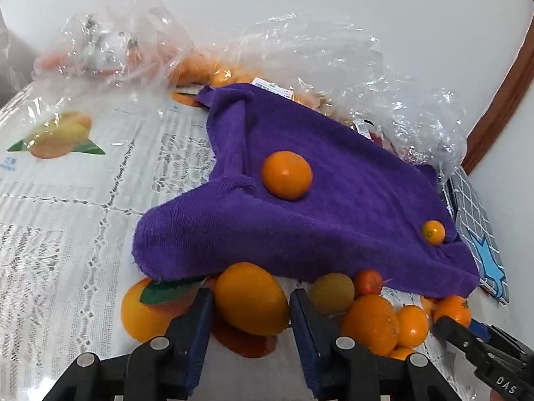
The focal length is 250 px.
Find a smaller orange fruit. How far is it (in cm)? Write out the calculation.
Pixel: (286, 173)
Opposite edges: (262, 168), (311, 183)
Apparent size = √((311 - 262)² + (183 - 168)²) = 51 px
Real size ≈ 4.0 cm
Depth = focal length · real size / apparent size = 250 · 4.0 / 51 = 19.6 cm
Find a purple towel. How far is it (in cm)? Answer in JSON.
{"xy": [361, 215], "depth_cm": 23.3}
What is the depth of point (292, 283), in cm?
15.7
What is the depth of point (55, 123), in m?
0.15
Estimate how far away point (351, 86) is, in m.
0.35
